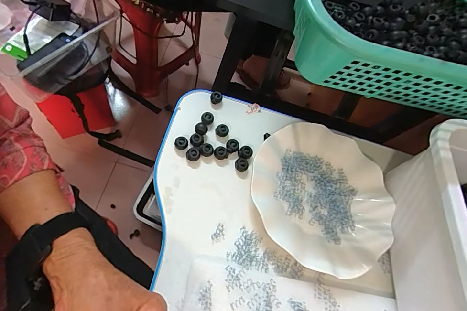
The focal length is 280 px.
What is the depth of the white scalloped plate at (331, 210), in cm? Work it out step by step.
Edges: (322, 125), (322, 273)
Physical size ≈ 19.1 cm
Size in the image = 273 - 125 = 148 px
Depth = focal length * physical size / size in the image = 280 * 19.1 / 148 = 36.1 cm
